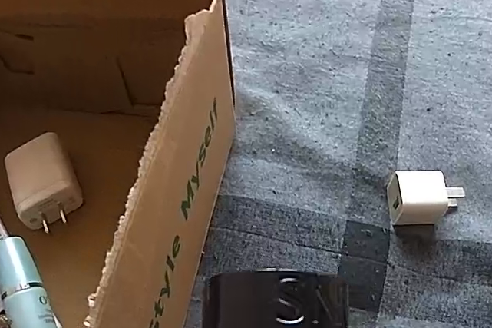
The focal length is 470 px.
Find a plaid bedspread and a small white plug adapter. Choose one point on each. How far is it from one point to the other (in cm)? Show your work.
Plaid bedspread: at (439, 2), depth ≈ 35.1 cm
Small white plug adapter: at (420, 198), depth ≈ 26.0 cm
Difference across the image ≈ 18.3 cm
Depth difference = 35.1 − 26.0 = 9.1 cm
Total distance = √(difference across the image² + depth difference²) = √(18.3² + 9.1²) = 20.4 cm
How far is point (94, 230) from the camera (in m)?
0.28
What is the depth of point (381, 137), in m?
0.30
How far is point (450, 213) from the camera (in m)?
0.28
